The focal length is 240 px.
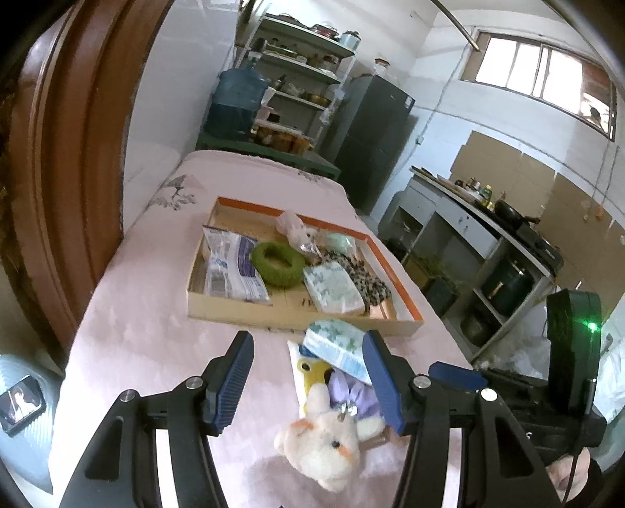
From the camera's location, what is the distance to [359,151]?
7.108ft

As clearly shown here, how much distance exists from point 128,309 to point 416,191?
1745mm

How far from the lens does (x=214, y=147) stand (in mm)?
1043

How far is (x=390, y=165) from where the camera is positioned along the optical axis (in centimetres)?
238.1

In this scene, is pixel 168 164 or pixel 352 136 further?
pixel 352 136

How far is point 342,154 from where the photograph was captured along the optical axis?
214.1 cm

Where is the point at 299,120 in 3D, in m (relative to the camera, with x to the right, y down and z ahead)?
(-0.106, -1.575, 2.123)

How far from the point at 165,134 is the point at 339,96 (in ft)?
7.690

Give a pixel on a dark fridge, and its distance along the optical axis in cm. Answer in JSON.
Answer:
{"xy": [371, 133], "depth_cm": 205.5}

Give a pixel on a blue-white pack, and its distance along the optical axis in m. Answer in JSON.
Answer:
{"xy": [231, 266], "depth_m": 0.255}

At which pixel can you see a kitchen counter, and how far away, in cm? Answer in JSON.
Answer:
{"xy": [488, 219], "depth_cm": 98.0}

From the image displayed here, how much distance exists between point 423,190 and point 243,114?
1238 millimetres

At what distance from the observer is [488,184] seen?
4.594ft

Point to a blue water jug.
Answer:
(234, 104)

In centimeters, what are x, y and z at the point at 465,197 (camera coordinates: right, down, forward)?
(90.4, -43.8, 112.8)

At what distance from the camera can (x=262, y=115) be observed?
1.375 metres

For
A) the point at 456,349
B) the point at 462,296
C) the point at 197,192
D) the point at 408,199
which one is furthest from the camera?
the point at 408,199

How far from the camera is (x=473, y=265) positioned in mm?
1291

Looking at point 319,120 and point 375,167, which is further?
point 375,167

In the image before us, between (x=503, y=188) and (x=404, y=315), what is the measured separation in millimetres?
1760

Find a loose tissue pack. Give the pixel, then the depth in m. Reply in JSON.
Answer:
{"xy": [338, 344], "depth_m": 0.196}

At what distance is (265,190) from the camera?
554 millimetres

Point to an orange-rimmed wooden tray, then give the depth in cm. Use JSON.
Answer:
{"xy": [399, 297], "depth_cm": 36.1}
